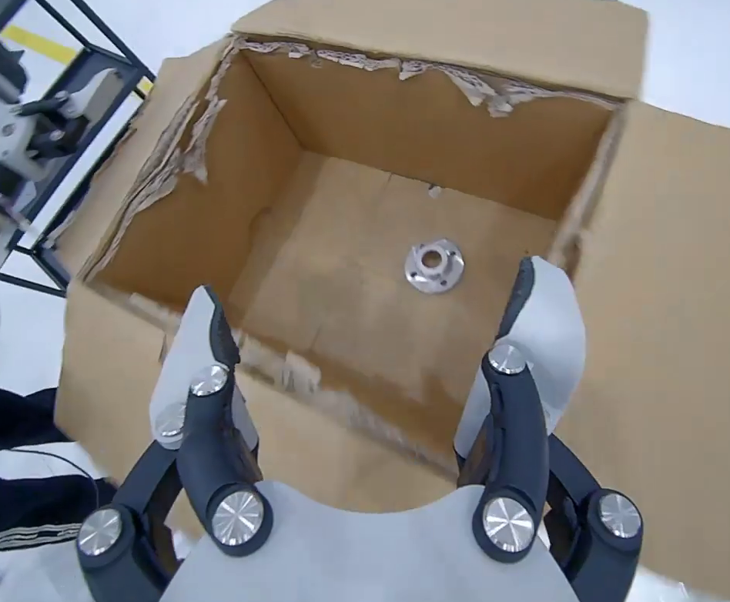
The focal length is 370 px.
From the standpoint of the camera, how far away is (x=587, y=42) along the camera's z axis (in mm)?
214

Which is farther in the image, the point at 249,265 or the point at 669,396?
the point at 249,265

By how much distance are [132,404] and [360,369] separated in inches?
7.11

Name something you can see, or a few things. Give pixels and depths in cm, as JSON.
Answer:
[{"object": "metal flange", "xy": [433, 267], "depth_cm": 35.6}]

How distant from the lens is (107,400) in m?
0.255

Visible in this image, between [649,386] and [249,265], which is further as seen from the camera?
[249,265]

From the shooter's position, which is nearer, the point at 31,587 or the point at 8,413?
the point at 8,413

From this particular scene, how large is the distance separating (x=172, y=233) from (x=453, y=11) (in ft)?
0.922

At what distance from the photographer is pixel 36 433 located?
3.161 ft

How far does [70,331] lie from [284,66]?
25.5 cm

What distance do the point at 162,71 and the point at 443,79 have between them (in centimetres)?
28.1

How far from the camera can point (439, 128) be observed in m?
0.292

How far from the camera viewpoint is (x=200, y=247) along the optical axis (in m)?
0.337

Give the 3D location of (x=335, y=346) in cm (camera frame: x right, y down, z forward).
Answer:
(-3.3, 4.6, 37.2)

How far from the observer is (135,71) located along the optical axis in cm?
105.7

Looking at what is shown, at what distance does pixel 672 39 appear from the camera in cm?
99.5

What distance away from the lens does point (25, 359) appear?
143.5cm

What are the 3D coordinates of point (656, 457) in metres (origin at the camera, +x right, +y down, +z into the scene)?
(0.132, 0.073, 0.161)
